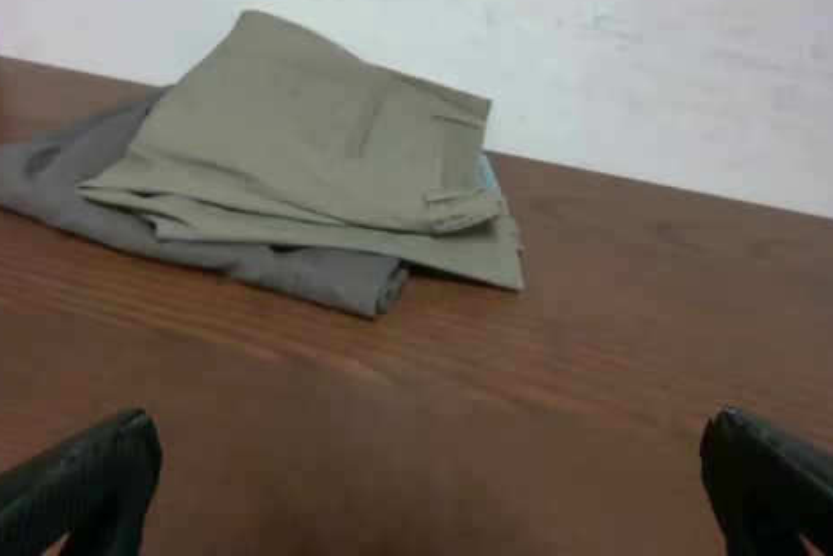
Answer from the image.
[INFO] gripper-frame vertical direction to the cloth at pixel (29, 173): down
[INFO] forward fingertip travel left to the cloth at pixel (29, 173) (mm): 296
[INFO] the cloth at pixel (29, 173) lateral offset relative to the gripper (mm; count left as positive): 275
